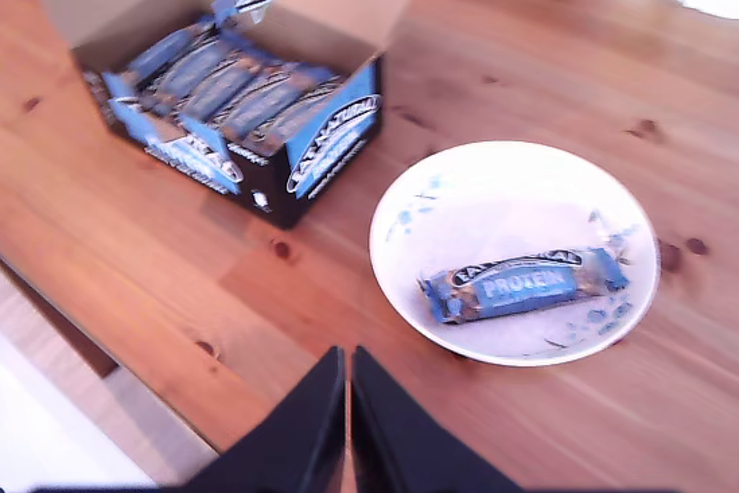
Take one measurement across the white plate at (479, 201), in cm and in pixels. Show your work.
Real size ≈ 19.2 cm
Opposite edges: (370, 253), (657, 253)
Size in pixels = 657 - 370 = 287 px
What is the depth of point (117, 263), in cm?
49.2
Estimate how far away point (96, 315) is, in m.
0.464
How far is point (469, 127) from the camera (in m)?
0.551
